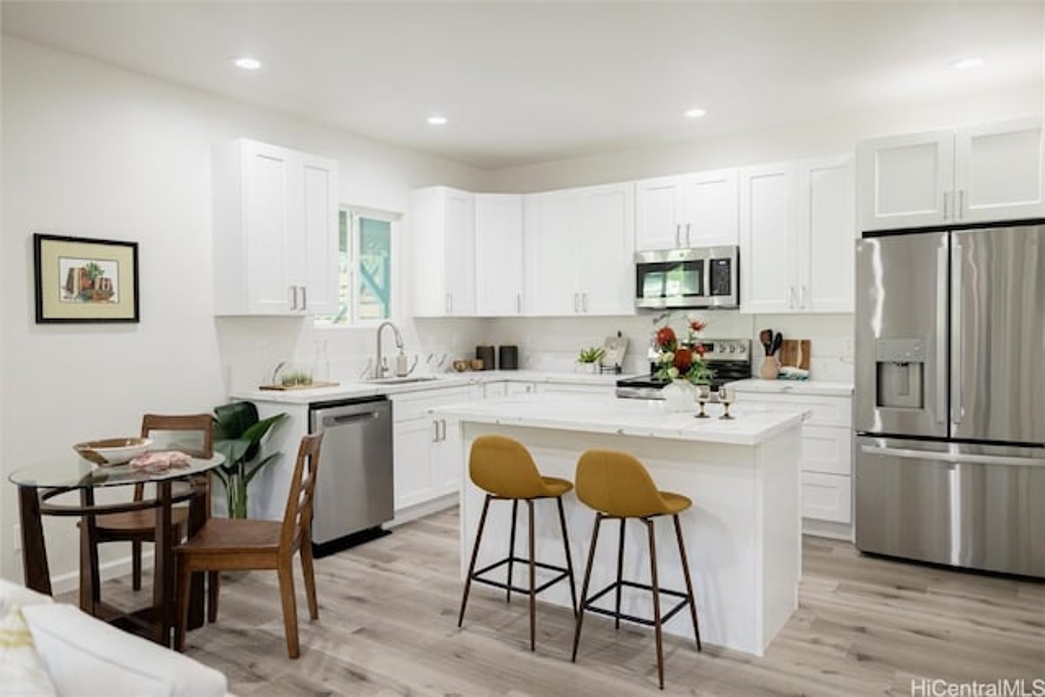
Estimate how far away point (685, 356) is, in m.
3.184
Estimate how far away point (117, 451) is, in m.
2.873
